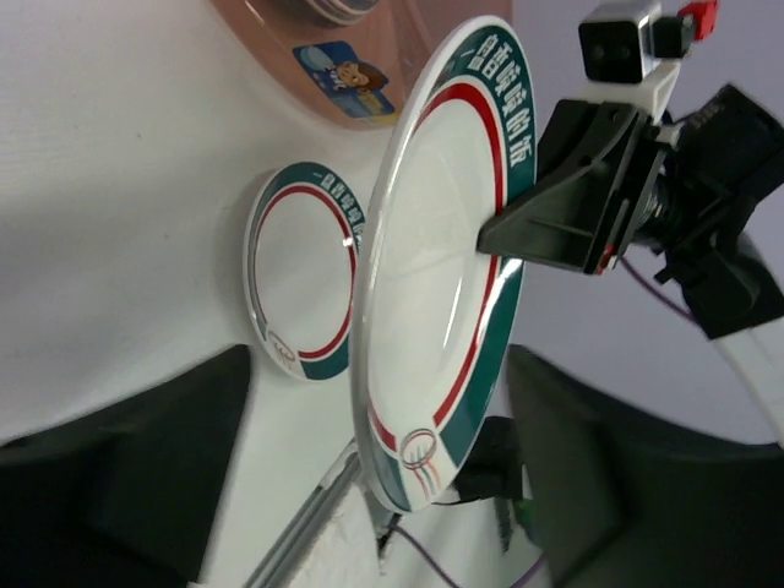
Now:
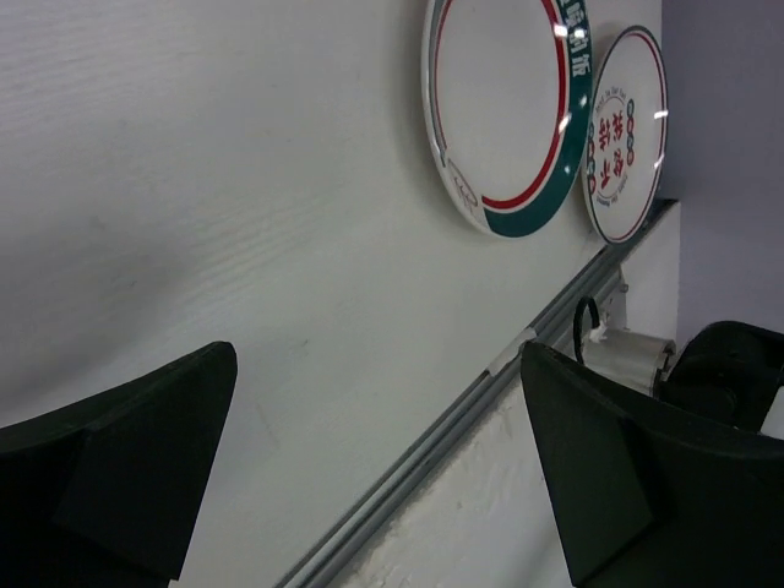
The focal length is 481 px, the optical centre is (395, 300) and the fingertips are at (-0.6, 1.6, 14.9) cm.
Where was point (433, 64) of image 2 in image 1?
[252, 261]
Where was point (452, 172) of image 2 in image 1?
[273, 340]
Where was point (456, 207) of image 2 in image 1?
[278, 365]
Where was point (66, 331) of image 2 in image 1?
out of view
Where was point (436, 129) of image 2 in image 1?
[256, 306]
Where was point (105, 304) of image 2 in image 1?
out of view
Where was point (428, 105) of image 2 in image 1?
[247, 288]
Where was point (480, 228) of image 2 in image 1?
[296, 376]
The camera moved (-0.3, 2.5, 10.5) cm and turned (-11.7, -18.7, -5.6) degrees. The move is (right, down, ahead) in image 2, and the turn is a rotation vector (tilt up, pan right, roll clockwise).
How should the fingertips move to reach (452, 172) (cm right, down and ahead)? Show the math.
Same point in image 1: (273, 340)
Lens distortion: small
Corrected for the turn = (273, 340) rotated by (11.7, 18.7, 5.6) degrees = (434, 237)
Shift in y = 237 - 172 = 65 px
Pixels from centre = 237 - 300 = -63 px
Depth = (focal length × move down - pixels from centre × move ahead) / shift = (481 × 2.5 - (-63) × 10.5) / 65 = (1202.5 - (-661.5)) / 65 = 1864 / 65 = 28.7 cm
Right of the camera = (x - centre x) × depth / focal length = (452 - 395) × 28.7 / 481 = 3.4 cm
Down from the camera = (y - centre y) × depth / focal length = (172 - 300) × 28.7 / 481 = -7.6 cm
Offset = (right, down, depth) - fingertips = (3.4, -7.6, 28.7) - (-0.6, 1.6, 14.9) = (4.0, -9.2, 13.8) cm
Between the fingers? no
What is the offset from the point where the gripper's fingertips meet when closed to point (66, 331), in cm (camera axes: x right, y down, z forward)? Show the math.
Same point in image 1: out of view, so can't triangulate
Depth ≈ 16.6 cm
Right of the camera = (x - centre x) × depth / focal length = (66 - 395) × 16.6 / 481 = -11.4 cm
Down from the camera = (y - centre y) × depth / focal length = (331 - 300) × 16.6 / 481 = 1.1 cm
Offset = (right, down, depth) - fingertips = (-11.4, 1.1, 16.6) - (-0.6, 1.6, 14.9) = (-10.8, -0.5, 1.7) cm
Between the fingers? no
